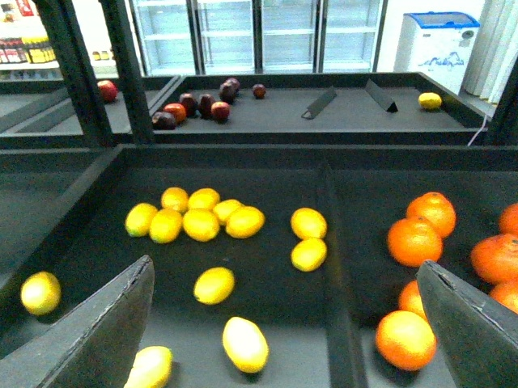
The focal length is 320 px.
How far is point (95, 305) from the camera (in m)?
0.075
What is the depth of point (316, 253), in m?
0.617
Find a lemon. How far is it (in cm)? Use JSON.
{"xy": [214, 284], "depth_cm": 56.2}
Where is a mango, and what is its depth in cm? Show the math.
Pixel: (244, 343)
Endpoints: (228, 320), (262, 369)
Span in pixels = √((262 - 228)² + (369 - 320)²) = 60 px
Actual span ≈ 8.4 cm
Distance = focal length · actual span / span in pixels = 320 · 8.4 / 60 = 44.8 cm
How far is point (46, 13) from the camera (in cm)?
76.5
